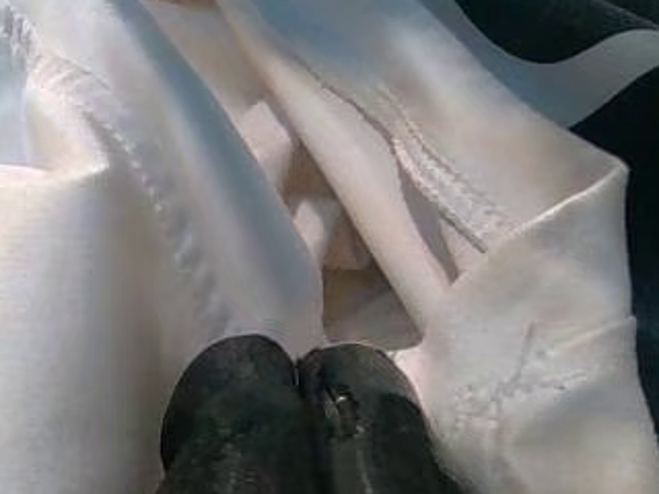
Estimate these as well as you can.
Depth of the spot at pixel (462, 443) from the viewer? Round it. -> 0.09 meters
Depth estimate for the spot at pixel (382, 443), please. Round it. -> 0.07 meters
From this vantage point, how far off is the spot at pixel (402, 241)? Round it. -> 0.13 meters
What distance separates the spot at pixel (511, 330) from the camera? Round it. -> 0.10 meters
Tell me how much more distant the spot at pixel (414, 241) is than the spot at pixel (38, 280). Round it. -> 0.04 meters
